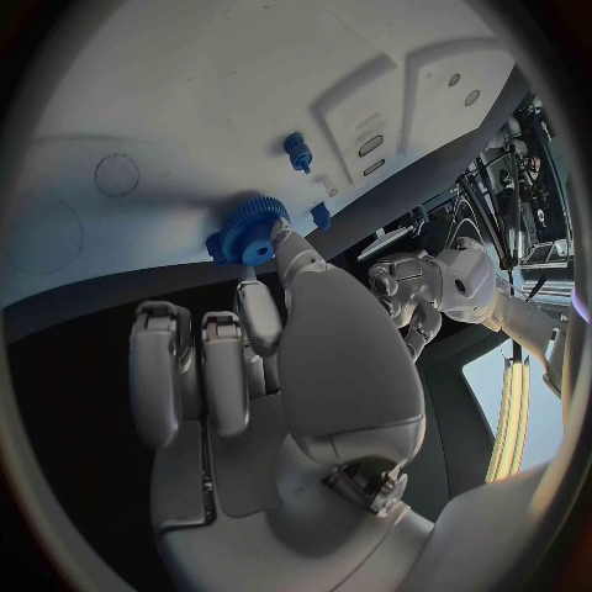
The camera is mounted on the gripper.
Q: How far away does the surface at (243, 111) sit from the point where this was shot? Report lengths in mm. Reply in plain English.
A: The surface at (243, 111) has a depth from the camera of 58 millimetres.
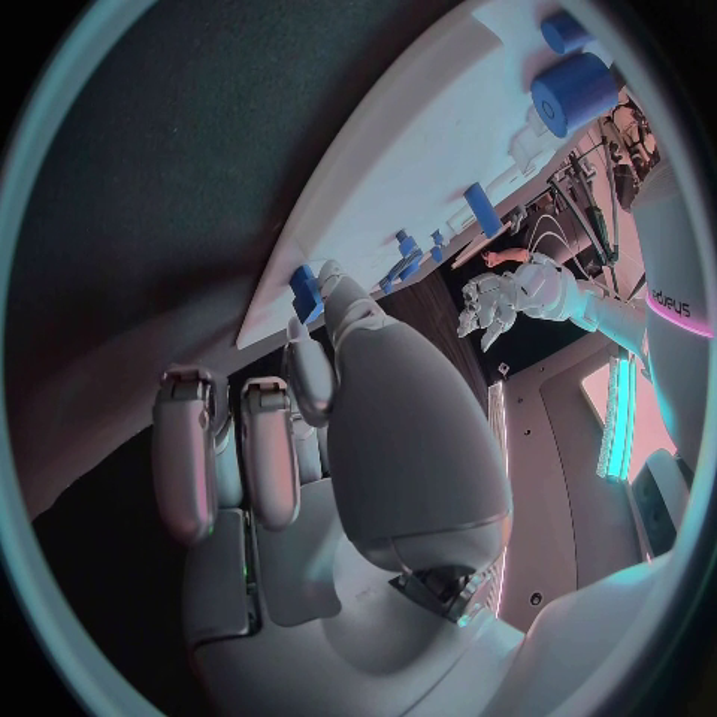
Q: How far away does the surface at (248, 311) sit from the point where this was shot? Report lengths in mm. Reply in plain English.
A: The surface at (248, 311) has a depth from the camera of 128 millimetres.
